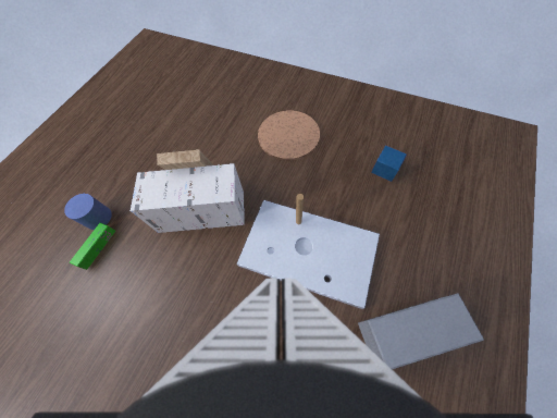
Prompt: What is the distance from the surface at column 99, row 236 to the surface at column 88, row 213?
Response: Approximately 28 mm.

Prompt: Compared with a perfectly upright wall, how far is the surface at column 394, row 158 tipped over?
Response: Approximately 90 deg.

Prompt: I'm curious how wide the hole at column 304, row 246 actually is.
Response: Approximately 21 mm.

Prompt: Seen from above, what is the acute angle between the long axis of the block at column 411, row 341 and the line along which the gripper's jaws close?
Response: Approximately 15 deg.

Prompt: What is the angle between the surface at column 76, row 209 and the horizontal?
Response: Approximately 0 deg.

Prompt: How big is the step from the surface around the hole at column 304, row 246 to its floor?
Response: Approximately 6 mm.

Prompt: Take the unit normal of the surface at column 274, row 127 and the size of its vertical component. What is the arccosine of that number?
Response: Approximately 0 deg.

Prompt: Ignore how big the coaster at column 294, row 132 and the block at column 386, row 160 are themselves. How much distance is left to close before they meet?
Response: Approximately 81 mm.

